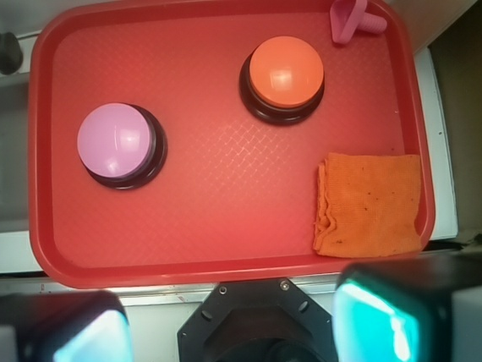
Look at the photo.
For the orange-topped round button at [282, 72], the width is 67 mm.
A straight line from the light-pink domed push button at [118, 141] to the orange-topped round button at [282, 72] would be 161 mm long.
